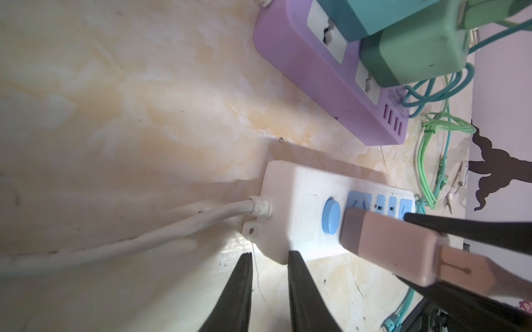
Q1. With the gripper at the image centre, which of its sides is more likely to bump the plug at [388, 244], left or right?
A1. right

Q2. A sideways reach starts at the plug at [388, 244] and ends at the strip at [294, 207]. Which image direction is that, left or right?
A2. left

